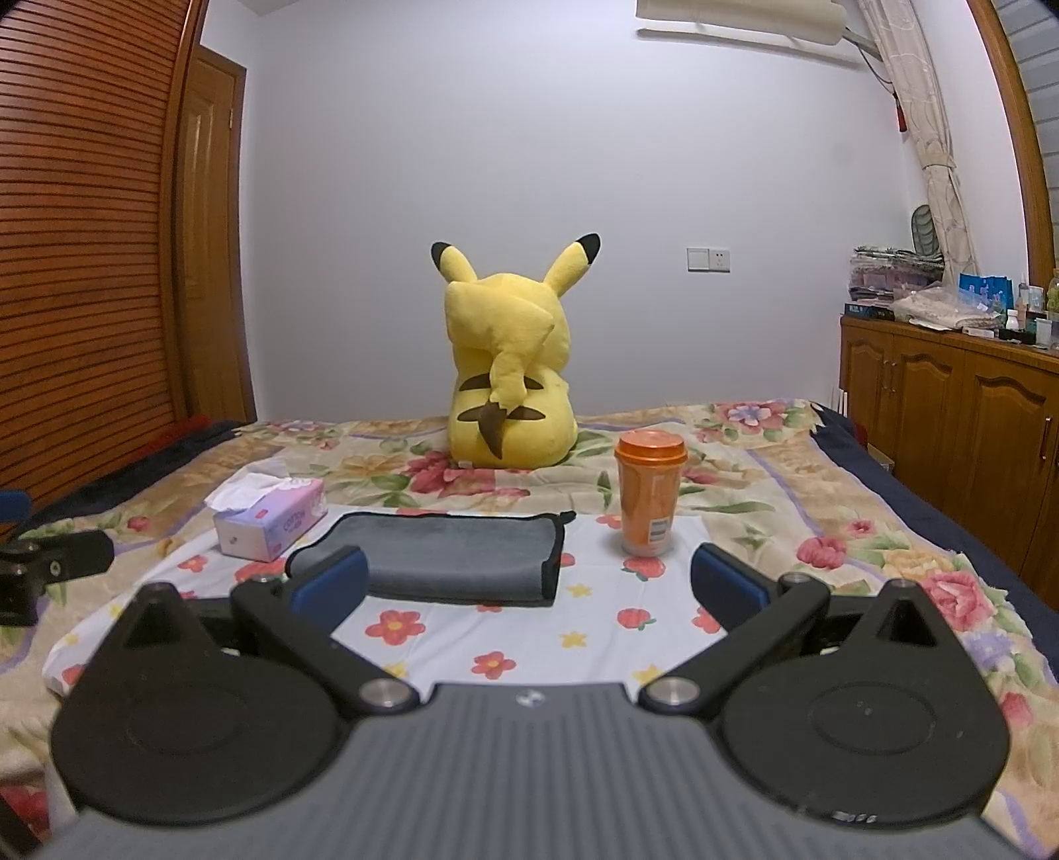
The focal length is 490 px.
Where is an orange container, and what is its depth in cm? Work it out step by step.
Location: (652, 458)
Endpoints: (620, 492), (678, 492)
Apparent size = 678 − 620 = 58 px
Physical size ≈ 6.4 cm
Depth = focal length × physical size / apparent size = 490 × 6.4 / 58 = 54.1 cm
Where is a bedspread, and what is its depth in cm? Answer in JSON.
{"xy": [770, 497], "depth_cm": 70.3}
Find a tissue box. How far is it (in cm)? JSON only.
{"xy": [259, 532], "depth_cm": 51.8}
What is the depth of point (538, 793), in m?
0.040
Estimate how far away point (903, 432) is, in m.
1.291
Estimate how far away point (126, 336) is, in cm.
77.0
